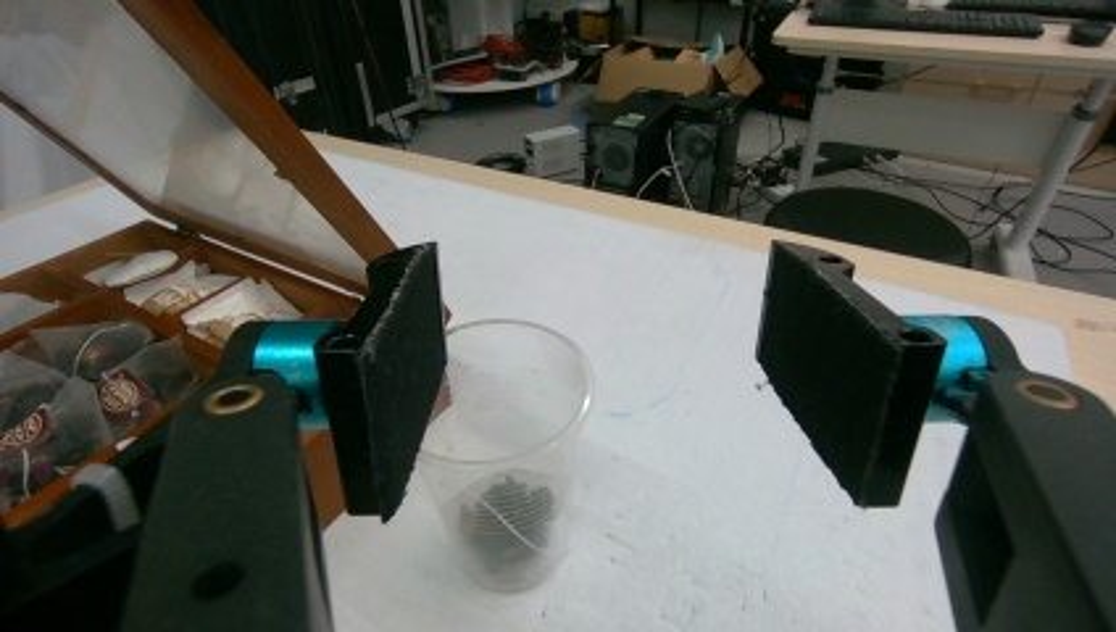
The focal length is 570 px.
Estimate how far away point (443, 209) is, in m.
0.502
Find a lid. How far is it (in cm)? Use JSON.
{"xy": [125, 77], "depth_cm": 21.7}
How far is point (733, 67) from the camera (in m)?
2.464
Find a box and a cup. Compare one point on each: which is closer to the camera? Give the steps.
Box: pixel (661, 64), depth ≈ 239.4 cm
Cup: pixel (517, 388), depth ≈ 23.2 cm
Compare the depths: 23.2 < 239.4
Closer to the camera: cup
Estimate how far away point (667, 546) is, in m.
0.244
